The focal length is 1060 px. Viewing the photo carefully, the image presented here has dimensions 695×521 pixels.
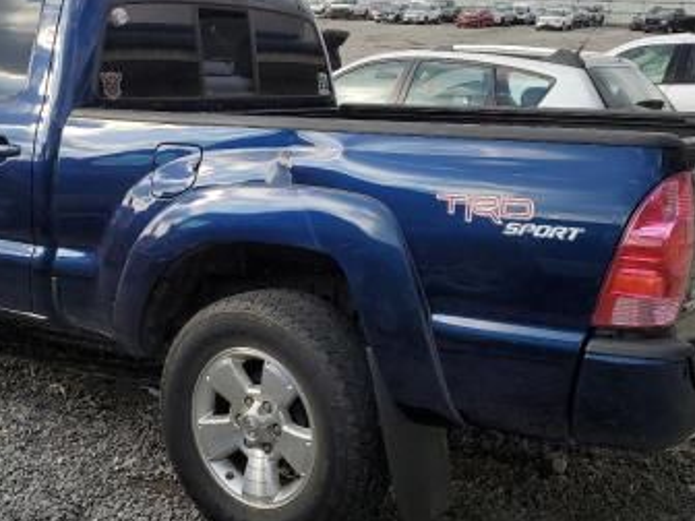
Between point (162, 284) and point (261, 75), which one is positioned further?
point (261, 75)

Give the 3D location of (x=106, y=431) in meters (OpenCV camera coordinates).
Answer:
(-1.00, 0.71, 4.32)

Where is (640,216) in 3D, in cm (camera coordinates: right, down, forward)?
(72, -11, 270)

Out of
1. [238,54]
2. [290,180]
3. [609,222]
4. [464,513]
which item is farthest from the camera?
[238,54]

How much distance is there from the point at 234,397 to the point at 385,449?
0.53 meters

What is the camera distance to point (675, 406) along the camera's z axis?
2.79 meters

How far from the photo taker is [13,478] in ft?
12.5

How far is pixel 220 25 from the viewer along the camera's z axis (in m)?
4.54

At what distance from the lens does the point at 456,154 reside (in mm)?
2941

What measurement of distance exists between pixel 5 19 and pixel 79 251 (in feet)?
3.46

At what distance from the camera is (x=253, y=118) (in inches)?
133

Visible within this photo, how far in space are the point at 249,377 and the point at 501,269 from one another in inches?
37.8

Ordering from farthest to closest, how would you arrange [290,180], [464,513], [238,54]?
[238,54] → [464,513] → [290,180]

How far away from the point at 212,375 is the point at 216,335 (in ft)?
0.48

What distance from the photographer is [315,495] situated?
318 centimetres

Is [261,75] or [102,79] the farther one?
[261,75]

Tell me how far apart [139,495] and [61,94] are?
4.89ft

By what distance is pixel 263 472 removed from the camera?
3.35 m

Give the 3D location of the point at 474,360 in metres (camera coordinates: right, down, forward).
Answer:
(0.35, 0.27, 2.95)

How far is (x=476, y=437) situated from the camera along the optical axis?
4.52 m

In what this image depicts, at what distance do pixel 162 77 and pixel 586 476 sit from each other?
2.27 meters

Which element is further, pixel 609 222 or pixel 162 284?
pixel 162 284

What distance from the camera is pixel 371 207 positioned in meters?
3.04
